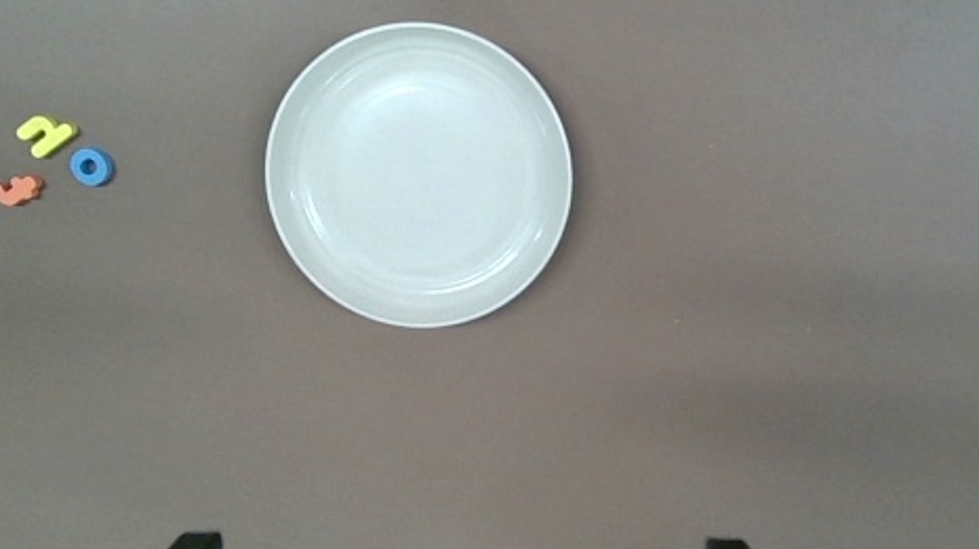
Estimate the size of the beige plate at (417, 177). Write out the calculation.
Real size ≈ 20.0 cm
Edges: (266, 175), (571, 175)
Apparent size = 571 - 266 = 305 px
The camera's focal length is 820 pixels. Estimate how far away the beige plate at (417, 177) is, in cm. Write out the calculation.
Depth = focal length × real size / apparent size = 820 × 20.0 / 305 = 53.8 cm
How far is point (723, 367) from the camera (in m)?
0.577
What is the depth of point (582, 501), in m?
0.603
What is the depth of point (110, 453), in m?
0.605
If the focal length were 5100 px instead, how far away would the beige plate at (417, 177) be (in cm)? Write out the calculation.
Depth = focal length × real size / apparent size = 5100 × 20.0 / 305 = 334.4 cm
